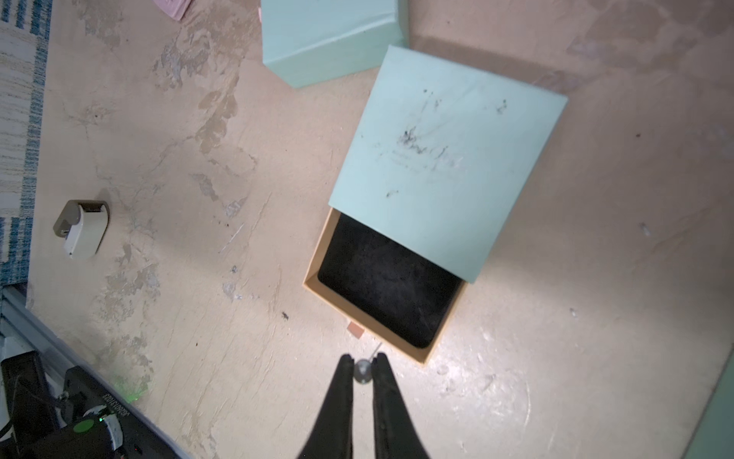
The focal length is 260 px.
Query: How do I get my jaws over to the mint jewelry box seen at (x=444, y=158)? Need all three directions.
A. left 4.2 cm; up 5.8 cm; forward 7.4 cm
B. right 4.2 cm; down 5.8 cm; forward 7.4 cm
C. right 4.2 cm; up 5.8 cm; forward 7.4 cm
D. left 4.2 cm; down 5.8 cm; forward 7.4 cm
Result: C
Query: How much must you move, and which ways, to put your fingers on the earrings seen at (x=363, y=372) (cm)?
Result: Left 0.0 cm; up 0.6 cm; back 0.3 cm.
